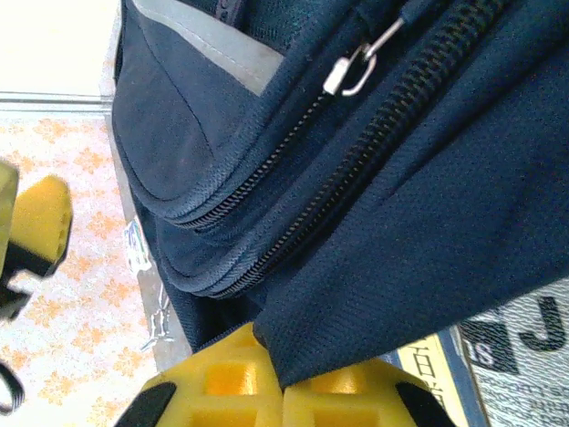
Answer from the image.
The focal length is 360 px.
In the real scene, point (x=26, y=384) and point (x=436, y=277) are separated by seven hundred eighty-eight millimetres, point to point.
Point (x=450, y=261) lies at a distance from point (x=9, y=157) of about eight hundred thirty-five millimetres.
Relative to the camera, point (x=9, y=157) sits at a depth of six hundred seventy-seven millimetres.
